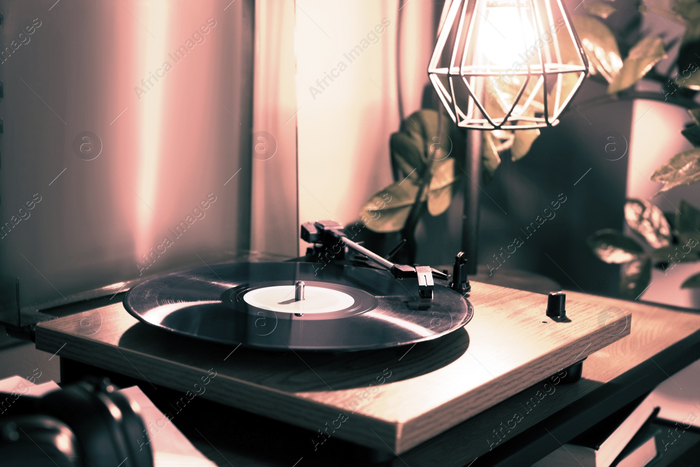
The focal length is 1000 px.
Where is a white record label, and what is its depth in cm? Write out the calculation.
Pixel: (302, 306)
Endpoints: (243, 297), (353, 302)
Apparent span = √((353 − 243)² + (302 − 297)²) = 110 px
Physical span ≈ 9.7 cm
Distance from the camera = focal length × physical span ÷ apparent span = 1000 × 9.7 ÷ 110 = 88.2 cm
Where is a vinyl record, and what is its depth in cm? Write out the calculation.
Pixel: (289, 318)
Endpoints: (124, 299), (471, 313)
Apparent span = √((471 − 124)² + (313 − 299)²) = 347 px
Physical span ≈ 29.1 cm
Distance from the camera = focal length × physical span ÷ apparent span = 1000 × 29.1 ÷ 347 = 83.9 cm
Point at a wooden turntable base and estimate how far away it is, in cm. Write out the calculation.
Pixel: (355, 379)
Endpoints: (36, 346), (628, 329)
Apparent span = √((628 − 36)² + (346 − 329)²) = 592 px
Physical span ≈ 45.2 cm
Distance from the camera = focal length × physical span ÷ apparent span = 1000 × 45.2 ÷ 592 = 76.4 cm
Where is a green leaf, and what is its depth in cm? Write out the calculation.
Pixel: (598, 45)
Endpoints: (582, 15), (614, 75)
Apparent span = √((614 − 582)² + (75 − 15)²) = 68 px
Physical span ≈ 8.8 cm
Distance from the camera = focal length × physical span ÷ apparent span = 1000 × 8.8 ÷ 68 = 129.4 cm
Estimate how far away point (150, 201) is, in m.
1.222
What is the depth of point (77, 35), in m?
1.082
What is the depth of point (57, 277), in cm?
110.1
